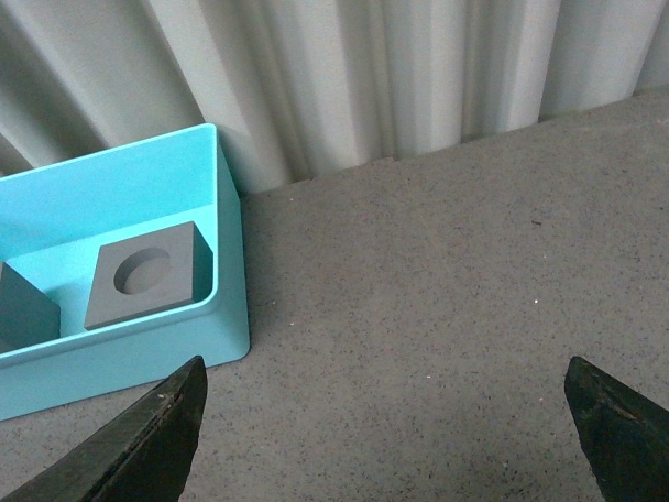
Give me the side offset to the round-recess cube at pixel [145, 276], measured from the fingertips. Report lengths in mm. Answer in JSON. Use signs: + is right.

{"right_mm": -177}

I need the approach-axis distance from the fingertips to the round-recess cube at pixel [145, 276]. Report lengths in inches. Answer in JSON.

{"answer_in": 9.7}

